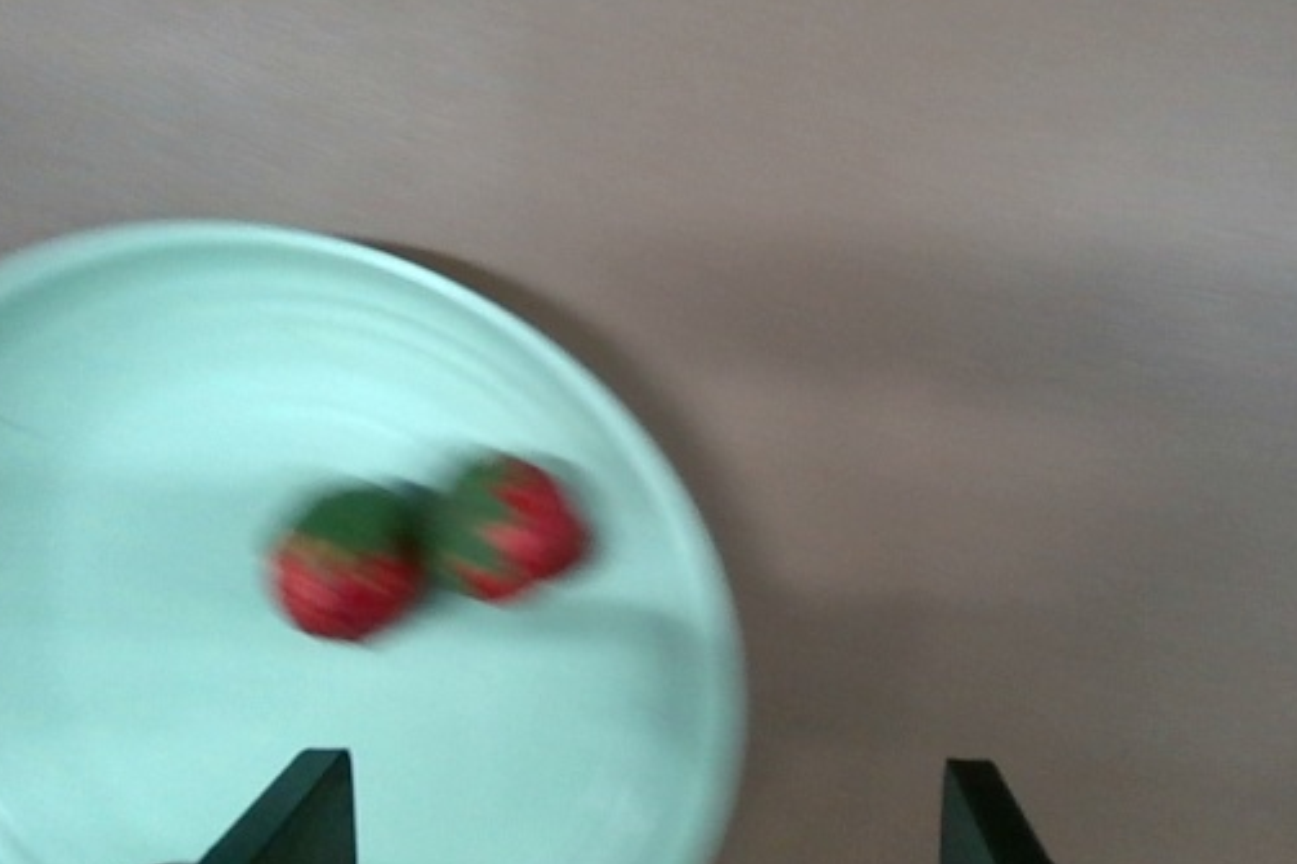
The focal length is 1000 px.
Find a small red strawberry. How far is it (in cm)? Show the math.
Pixel: (346, 566)
Opposite edges: (335, 490), (360, 637)
Span in the image = √((360 − 335)² + (637 − 490)²) = 149 px
Actual span ≈ 3.1 cm
Distance = focal length × actual span / span in the image = 1000 × 3.1 / 149 = 20.8 cm
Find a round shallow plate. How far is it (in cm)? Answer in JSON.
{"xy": [112, 411], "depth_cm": 21.5}
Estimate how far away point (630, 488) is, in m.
0.213
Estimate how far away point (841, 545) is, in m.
0.234
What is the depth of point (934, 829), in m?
0.252
